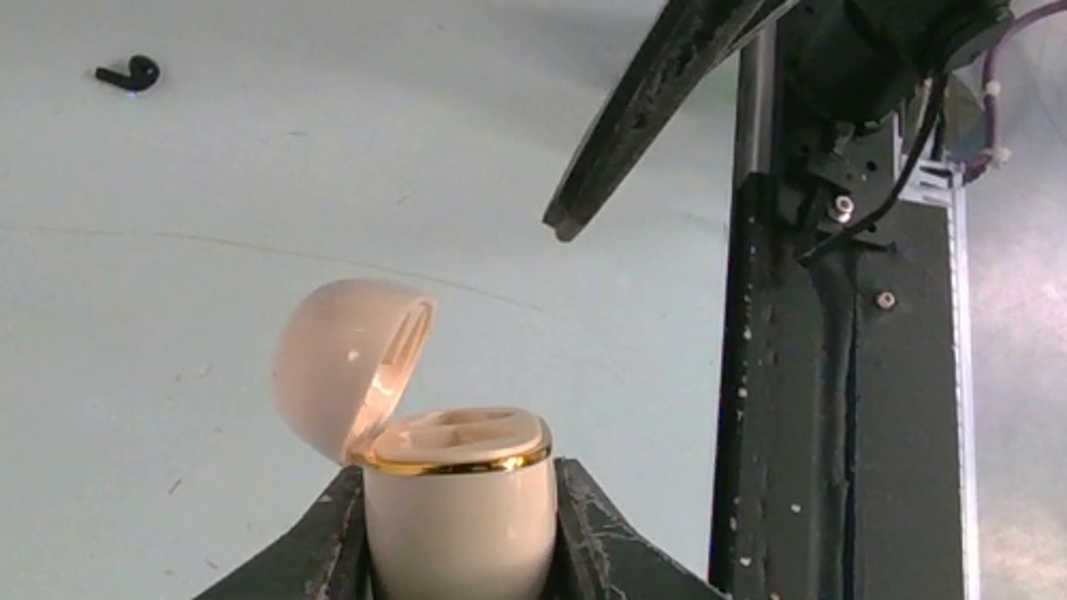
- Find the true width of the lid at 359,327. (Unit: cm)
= 1.7
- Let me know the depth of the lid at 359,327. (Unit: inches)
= 4.4
